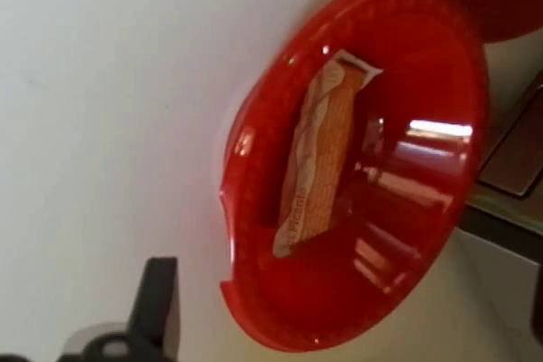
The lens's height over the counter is 18.8 cm.
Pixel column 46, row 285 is 0.0 cm above the counter.
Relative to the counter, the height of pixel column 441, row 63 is 3.5 cm.
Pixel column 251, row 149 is 1.7 cm above the counter.
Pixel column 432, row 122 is 2.9 cm above the counter.
